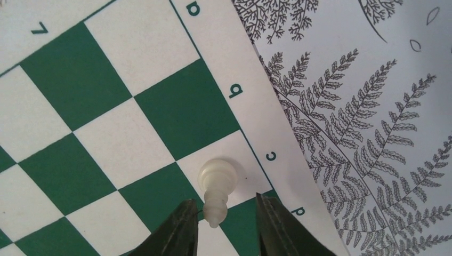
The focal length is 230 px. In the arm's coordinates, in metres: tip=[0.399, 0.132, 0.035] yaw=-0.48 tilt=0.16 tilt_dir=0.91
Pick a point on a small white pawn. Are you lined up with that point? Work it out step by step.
Small white pawn: pixel (217, 177)
Going straight down, the gripper lands at: (231, 199)
Error right in the picture ≈ -0.006 m
Error up in the picture ≈ 0.006 m
Picture right, in the arm's axes = (cos(yaw), sin(yaw)) = (cos(-0.48), sin(-0.48)) = (0.887, -0.462)
Picture up, in the arm's axes = (-sin(yaw), cos(yaw)) = (0.462, 0.887)
Move = error right · picture right + error up · picture up = -0.006 · (0.887, -0.462) + 0.006 · (0.462, 0.887) = (-0.003, 0.008) m
Target = tip + move = (0.399, 0.132) + (-0.003, 0.008) = (0.396, 0.140) m
Length of the move = √((-0.003)² + 0.008²) = 0.009 m
Lined up (within 0.02 m)? 0.009 < 0.02, so yes
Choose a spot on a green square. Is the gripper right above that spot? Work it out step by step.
Green square: pixel (184, 106)
Going straight down, the gripper lands at: (231, 199)
Error right in the picture ≈ -0.021 m
Error up in the picture ≈ 0.040 m
Picture right, in the arm's axes = (cos(yaw), sin(yaw)) = (cos(-0.48), sin(-0.48)) = (0.887, -0.462)
Picture up, in the arm's axes = (-sin(yaw), cos(yaw)) = (0.462, 0.887)
Move = error right · picture right + error up · picture up = -0.021 · (0.887, -0.462) + 0.040 · (0.462, 0.887) = (0.000, 0.045) m
Target = tip + move = (0.399, 0.132) + (0.000, 0.045) = (0.399, 0.177) m
Length of the move = √(0.000² + 0.045²) = 0.045 m
Lined up (within 0.02 m)? 0.045 ≥ 0.02, so no
